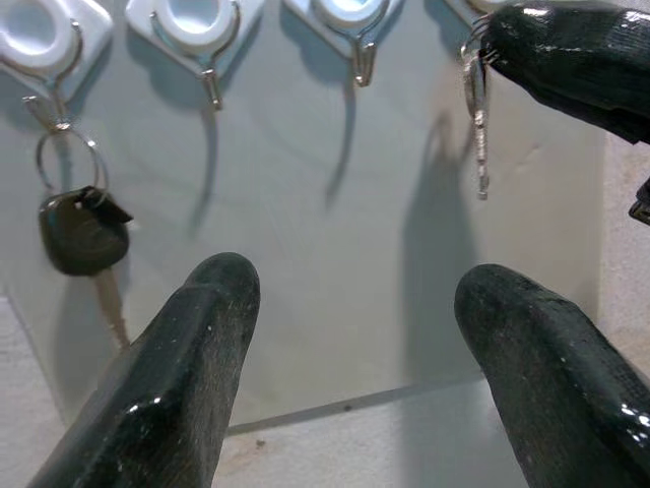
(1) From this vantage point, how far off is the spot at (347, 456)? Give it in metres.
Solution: That's 0.258 m.
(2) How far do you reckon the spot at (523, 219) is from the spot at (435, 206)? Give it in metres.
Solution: About 0.052 m, straight-line.
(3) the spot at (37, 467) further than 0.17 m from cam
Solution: Yes
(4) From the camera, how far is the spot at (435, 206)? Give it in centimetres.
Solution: About 21.3 cm.
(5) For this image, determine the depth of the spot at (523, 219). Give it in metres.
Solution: That's 0.224 m.
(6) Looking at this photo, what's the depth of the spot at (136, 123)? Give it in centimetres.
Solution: 17.5 cm from the camera.
